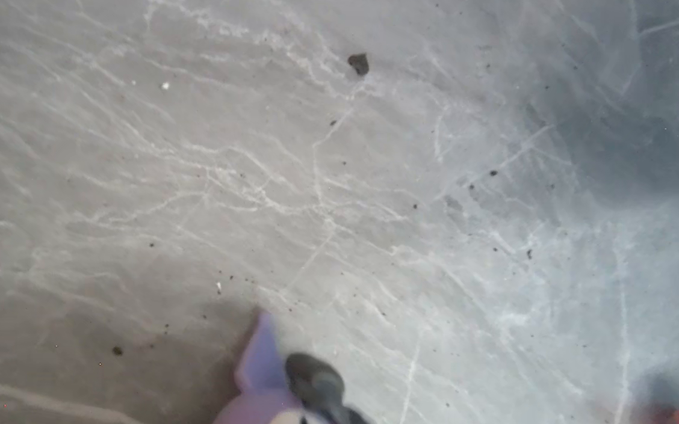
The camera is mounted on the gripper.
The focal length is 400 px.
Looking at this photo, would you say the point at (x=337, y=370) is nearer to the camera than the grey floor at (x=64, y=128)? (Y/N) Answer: N.
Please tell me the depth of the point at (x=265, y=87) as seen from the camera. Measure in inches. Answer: The camera is 4.7 inches from the point at (x=265, y=87).
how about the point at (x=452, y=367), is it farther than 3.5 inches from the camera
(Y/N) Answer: Y.
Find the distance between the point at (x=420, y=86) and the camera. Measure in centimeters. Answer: The camera is 14.8 centimeters from the point at (x=420, y=86).
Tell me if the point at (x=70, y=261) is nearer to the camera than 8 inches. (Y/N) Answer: Y.
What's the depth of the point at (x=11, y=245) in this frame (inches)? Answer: The point at (x=11, y=245) sits about 3.2 inches away.
